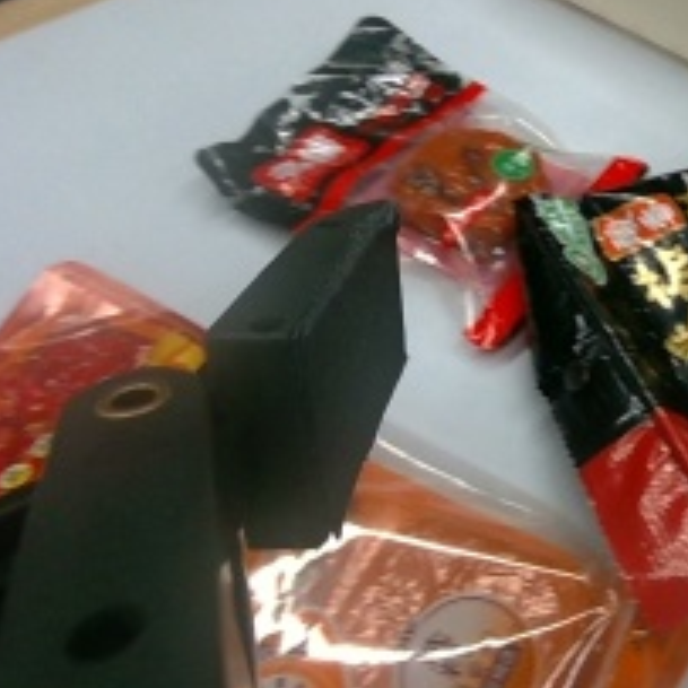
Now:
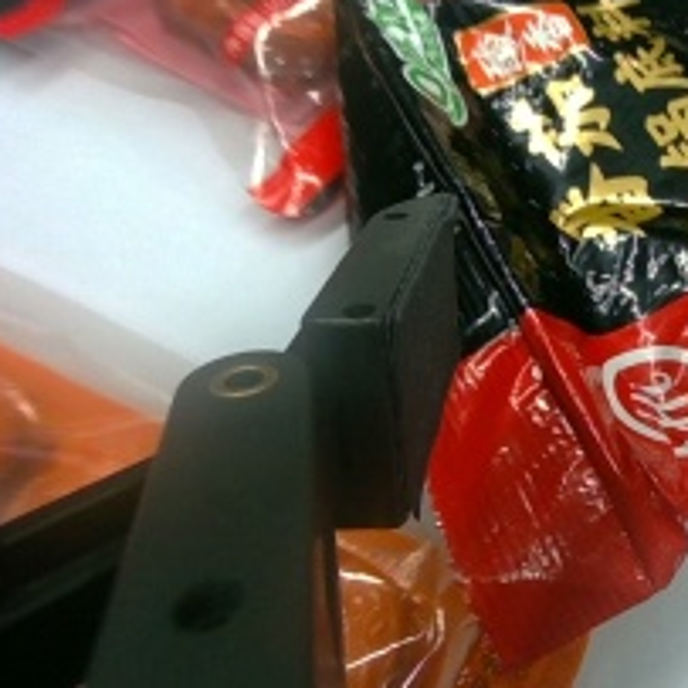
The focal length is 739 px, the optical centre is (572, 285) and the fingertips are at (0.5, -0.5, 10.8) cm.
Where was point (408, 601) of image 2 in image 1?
[591, 589]
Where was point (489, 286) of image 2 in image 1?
[630, 393]
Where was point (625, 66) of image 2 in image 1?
out of view
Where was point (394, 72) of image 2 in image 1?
[558, 253]
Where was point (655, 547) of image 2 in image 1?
out of view
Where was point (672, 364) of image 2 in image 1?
out of view
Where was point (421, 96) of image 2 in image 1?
[577, 268]
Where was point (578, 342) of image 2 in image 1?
out of view
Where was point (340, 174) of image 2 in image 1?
[522, 319]
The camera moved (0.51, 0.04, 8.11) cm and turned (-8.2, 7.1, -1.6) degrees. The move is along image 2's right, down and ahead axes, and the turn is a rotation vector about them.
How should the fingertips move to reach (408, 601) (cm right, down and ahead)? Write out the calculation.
In image 1: (591, 589)
Lens distortion: small
Corrected for the turn = (591, 589) rotated by (8.2, -7.1, 1.6) degrees = (494, 472)
Disparity in y = 472 - 601 = -129 px
Pixels from centre = 472 - 285 = 187 px
Depth = (focal length * move down - pixels from centre * move ahead) / disparity = (739 * 0.04 - 187 * 8.11) / (-129) = (29.56 - 1516.57) / (-129) = -1487.01 / (-129) = 11.5 cm
Right of the camera = (x - centre x) * depth / focal length = (408 - 572) * 11.5 / 739 = -2.6 cm
Down from the camera = (y - centre y) * depth / focal length = (601 - 285) * 11.5 / 739 = 4.9 cm
From the fingertips = (right, down, depth) - fingertips = (-2.6, 4.9, 11.5) - (0.5, -0.5, 10.8) = (-3.1, 5.4, 0.7) cm
Between the fingers? no
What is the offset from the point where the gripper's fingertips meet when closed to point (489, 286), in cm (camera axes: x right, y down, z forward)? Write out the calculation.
In image 1: (630, 393)
Lens distortion: small
Corrected for the turn = (630, 393) rotated by (8.2, -7.1, 1.6) degrees = (536, 287)
Disparity in x = 536 - 489 = 47 px
Pixels from centre = 536 - 572 = -36 px
Depth = (focal length * move right - pixels from centre * move ahead) / disparity = (739 * 0.51 - (-36) * 8.11) / 47 = (376.89 - (-291.96)) / 47 = 668.85 / 47 = 14.2 cm
Right of the camera = (x - centre x) * depth / focal length = (489 - 572) * 14.2 / 739 = -1.6 cm
Down from the camera = (y - centre y) * depth / focal length = (286 - 285) * 14.2 / 739 = 0.0 cm
From the fingertips = (right, down, depth) - fingertips = (-1.6, 0.0, 14.2) - (0.5, -0.5, 10.8) = (-2.1, 0.5, 3.4) cm
Between the fingers? no
